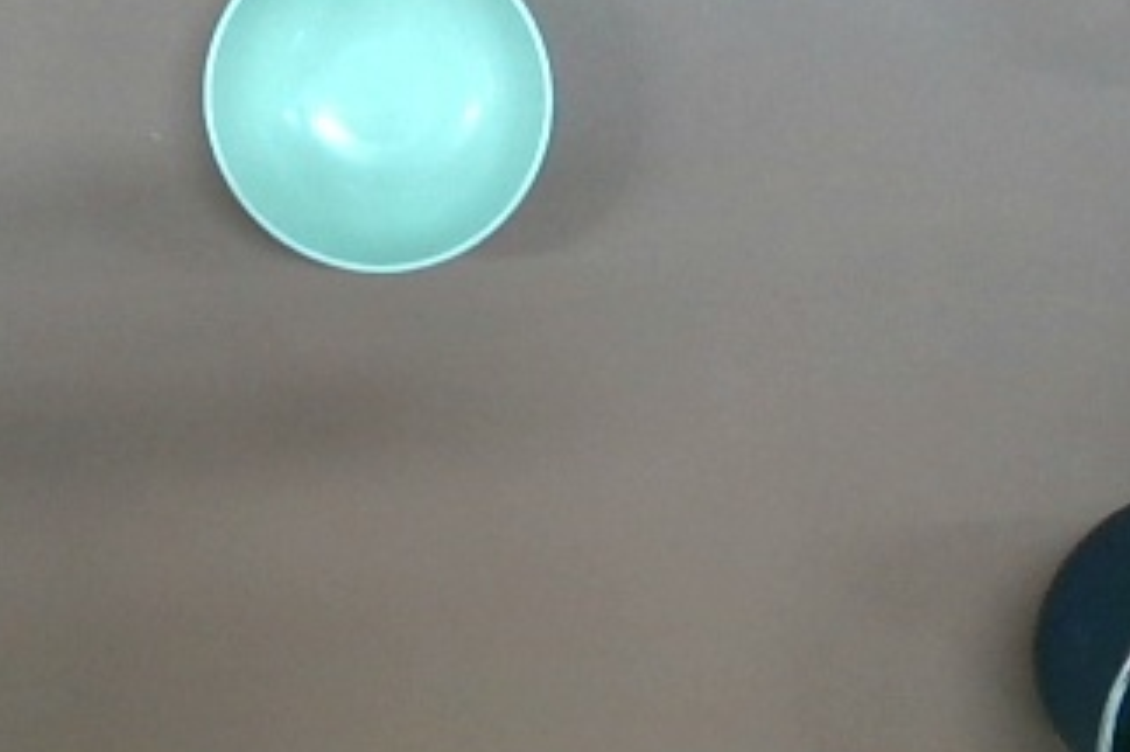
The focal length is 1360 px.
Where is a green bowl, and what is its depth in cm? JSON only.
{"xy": [379, 85], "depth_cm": 57.3}
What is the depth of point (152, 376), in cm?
61.2
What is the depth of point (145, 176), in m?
0.590
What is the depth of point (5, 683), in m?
0.650
